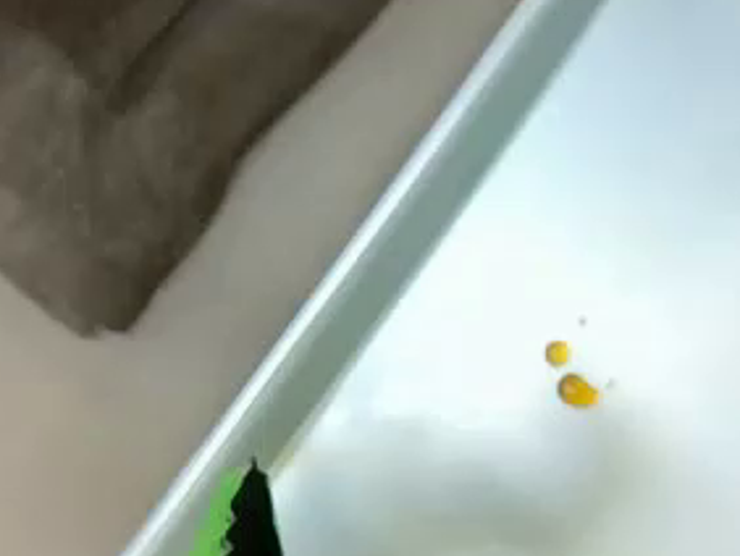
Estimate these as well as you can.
The distance from the camera to the point at (69, 127) comes out to 0.242m.
The range from the camera to the point at (468, 226) is 0.248m.
Looking through the camera, the point at (531, 234) is about 0.249m away.
The depth of the point at (247, 216) is 0.249m.
From where the picture was taken, the point at (526, 184) is about 0.250m away.
The estimated depth of the point at (245, 245) from the camera is 0.249m.
